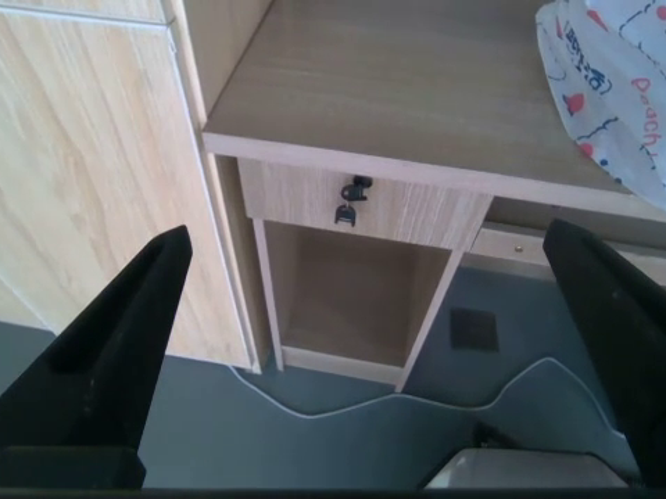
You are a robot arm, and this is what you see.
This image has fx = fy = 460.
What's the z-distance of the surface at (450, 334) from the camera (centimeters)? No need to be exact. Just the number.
113
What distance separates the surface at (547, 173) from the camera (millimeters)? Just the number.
465
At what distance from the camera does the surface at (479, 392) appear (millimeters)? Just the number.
1067
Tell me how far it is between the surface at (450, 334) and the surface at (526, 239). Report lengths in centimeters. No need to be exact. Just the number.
63
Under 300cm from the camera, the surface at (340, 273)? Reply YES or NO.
YES.
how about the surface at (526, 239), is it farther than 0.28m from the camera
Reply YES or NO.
YES.
